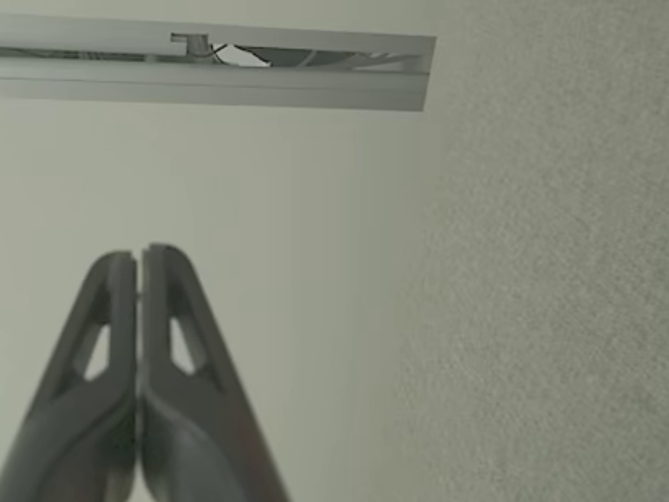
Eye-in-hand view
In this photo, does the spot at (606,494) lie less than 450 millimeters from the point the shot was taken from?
yes
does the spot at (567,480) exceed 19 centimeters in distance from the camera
yes
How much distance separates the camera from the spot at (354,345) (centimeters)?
88.1 centimeters
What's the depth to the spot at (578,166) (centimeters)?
28.8 centimeters
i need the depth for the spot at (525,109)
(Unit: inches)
12.8 inches
